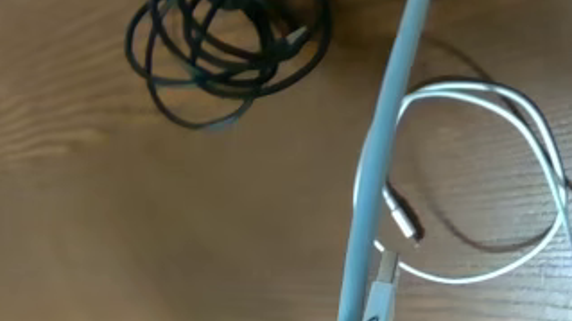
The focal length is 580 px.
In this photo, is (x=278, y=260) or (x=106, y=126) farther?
(x=106, y=126)

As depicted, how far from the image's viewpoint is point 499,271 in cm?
30.0

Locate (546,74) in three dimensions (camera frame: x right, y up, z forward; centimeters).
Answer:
(12.0, 4.0, 26.1)

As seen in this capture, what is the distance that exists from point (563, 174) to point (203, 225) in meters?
0.26

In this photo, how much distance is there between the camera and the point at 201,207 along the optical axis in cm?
43.7

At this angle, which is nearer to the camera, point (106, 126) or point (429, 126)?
point (429, 126)

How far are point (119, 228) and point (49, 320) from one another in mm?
210

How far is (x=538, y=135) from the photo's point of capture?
10.63 inches

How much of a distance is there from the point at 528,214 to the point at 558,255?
0.082 feet

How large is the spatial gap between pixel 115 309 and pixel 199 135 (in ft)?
0.75

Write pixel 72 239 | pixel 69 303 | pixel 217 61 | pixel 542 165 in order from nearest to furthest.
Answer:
pixel 542 165 → pixel 217 61 → pixel 72 239 → pixel 69 303

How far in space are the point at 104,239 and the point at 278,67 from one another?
0.898 feet

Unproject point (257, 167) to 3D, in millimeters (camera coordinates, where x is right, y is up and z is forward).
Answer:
(-18, -5, 391)

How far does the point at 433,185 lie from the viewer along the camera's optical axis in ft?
1.02

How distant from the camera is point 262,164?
38.7 centimetres

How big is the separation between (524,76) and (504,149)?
0.04 meters

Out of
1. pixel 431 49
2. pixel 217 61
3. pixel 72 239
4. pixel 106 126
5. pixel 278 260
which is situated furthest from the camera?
pixel 72 239

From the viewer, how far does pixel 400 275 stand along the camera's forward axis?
0.34 meters

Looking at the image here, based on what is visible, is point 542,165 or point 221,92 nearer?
point 542,165

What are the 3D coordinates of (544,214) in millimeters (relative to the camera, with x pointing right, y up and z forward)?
(128, -27, 277)

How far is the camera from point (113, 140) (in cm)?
48.3

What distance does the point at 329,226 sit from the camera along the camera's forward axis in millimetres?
365

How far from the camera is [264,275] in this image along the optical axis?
1.356ft
